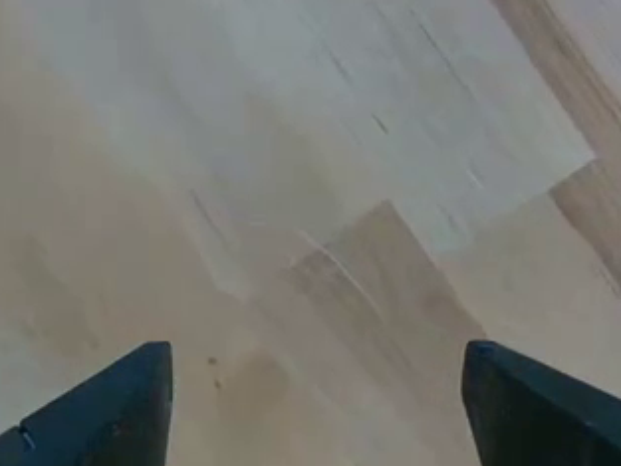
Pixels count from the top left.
[request] What depth would a depth sensor at the camera report for the surface at x=129, y=248?
a) 22.7 centimeters
b) 15.1 centimeters
[reply] b) 15.1 centimeters
[request] 8 centimeters — is the surface at x=36, y=173 closer than that to the camera?
a) Yes
b) No
[reply] b) No
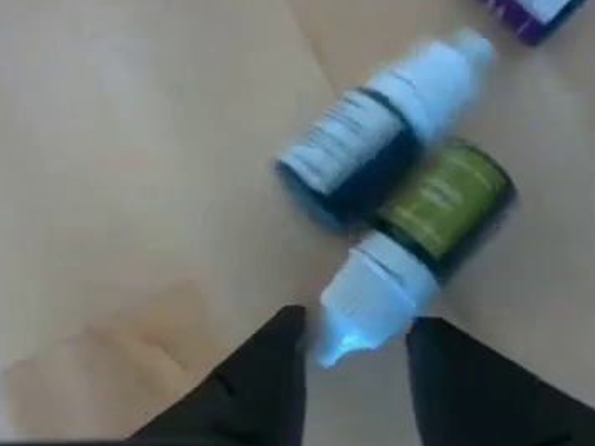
[request] What depth would a depth sensor at the camera report for the surface at x=465, y=264?
a) 11.0 centimeters
b) 38.0 centimeters
c) 20.4 centimeters
[reply] a) 11.0 centimeters
[request] 4.4 centimeters — is the surface at x=0, y=314 closer than that to the camera?
a) Yes
b) No
[reply] b) No
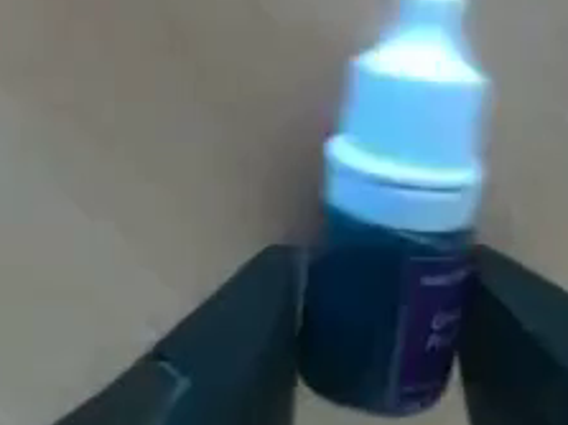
[request] What depth would a depth sensor at the camera report for the surface at x=487, y=75?
a) 15.3 centimeters
b) 10.0 centimeters
[reply] b) 10.0 centimeters
[request] 5 centimeters — is the surface at x=278, y=85 closer than that to the camera?
a) No
b) Yes
[reply] a) No
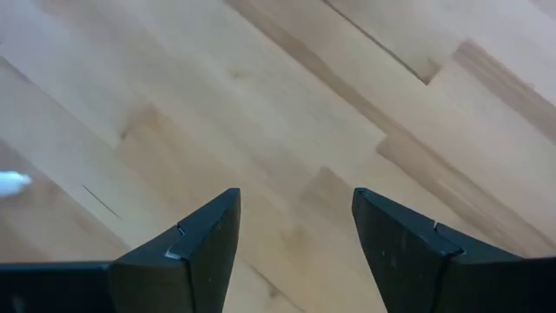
[request] What depth would a depth sensor at the camera report for the surface at x=137, y=16?
a) 20.0 centimeters
b) 11.0 centimeters
[reply] a) 20.0 centimeters
[request] 10 centimeters — is the surface at x=504, y=290 closer than that to the camera?
a) Yes
b) No
[reply] a) Yes
